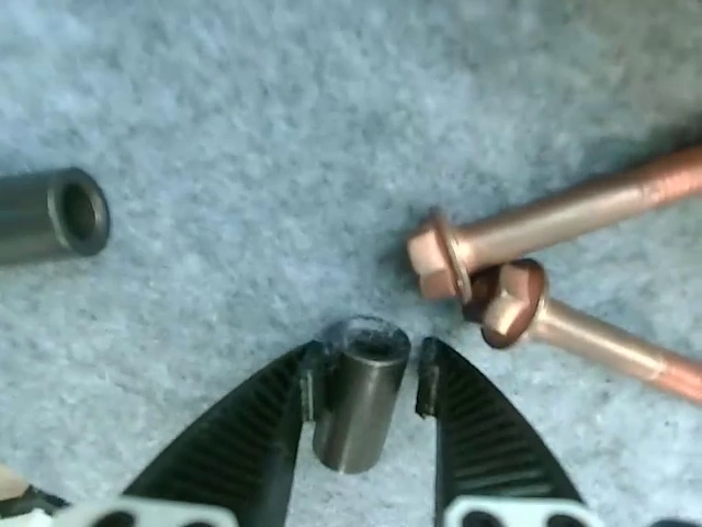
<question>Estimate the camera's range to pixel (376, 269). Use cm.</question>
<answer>The z-distance from the camera to pixel (376, 269) is 10.8 centimetres.</answer>
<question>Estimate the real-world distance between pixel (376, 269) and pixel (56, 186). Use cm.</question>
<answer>The distance separating pixel (376, 269) and pixel (56, 186) is roughly 6.2 centimetres.</answer>
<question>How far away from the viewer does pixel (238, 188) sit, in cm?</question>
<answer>The depth of pixel (238, 188) is 10.0 centimetres.</answer>
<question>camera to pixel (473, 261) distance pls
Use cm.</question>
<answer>The camera sees pixel (473, 261) at a depth of 9.5 centimetres.</answer>
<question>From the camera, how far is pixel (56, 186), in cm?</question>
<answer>Looking through the camera, pixel (56, 186) is about 8.8 centimetres away.</answer>
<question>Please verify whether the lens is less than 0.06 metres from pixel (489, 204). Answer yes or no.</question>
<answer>No.</answer>
